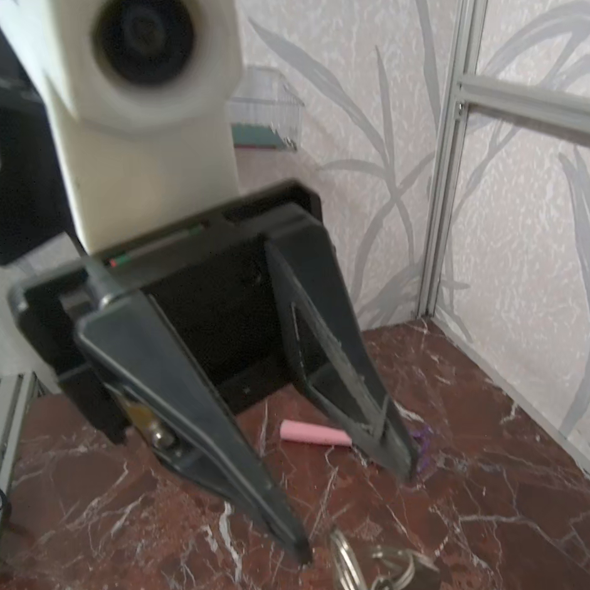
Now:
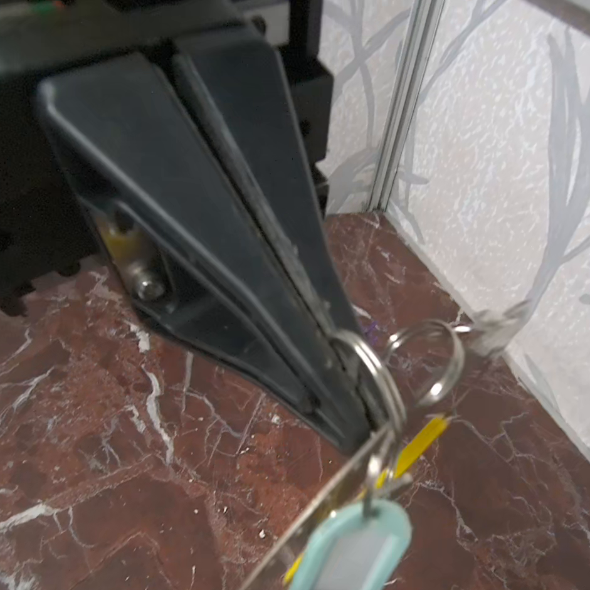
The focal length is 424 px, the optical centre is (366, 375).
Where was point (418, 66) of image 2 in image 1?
[448, 192]
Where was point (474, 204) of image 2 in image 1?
[515, 302]
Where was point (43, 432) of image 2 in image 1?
[133, 555]
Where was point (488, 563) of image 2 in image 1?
out of view
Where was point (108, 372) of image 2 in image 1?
[187, 496]
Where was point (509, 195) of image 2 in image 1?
[546, 291]
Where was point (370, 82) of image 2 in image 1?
[406, 213]
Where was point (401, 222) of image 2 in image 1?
[449, 324]
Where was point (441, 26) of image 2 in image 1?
[463, 159]
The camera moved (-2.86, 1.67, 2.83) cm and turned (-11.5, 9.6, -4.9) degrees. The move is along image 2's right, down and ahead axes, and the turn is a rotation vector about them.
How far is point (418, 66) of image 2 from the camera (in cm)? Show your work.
Same point in image 1: (448, 192)
Lens distortion: small, but non-square pixels can throw off triangulation
Estimated depth ≈ 70.6 cm
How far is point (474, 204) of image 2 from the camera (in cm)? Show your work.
Same point in image 1: (515, 302)
Lens distortion: small, but non-square pixels can throw off triangulation
Estimated depth ≈ 68.5 cm
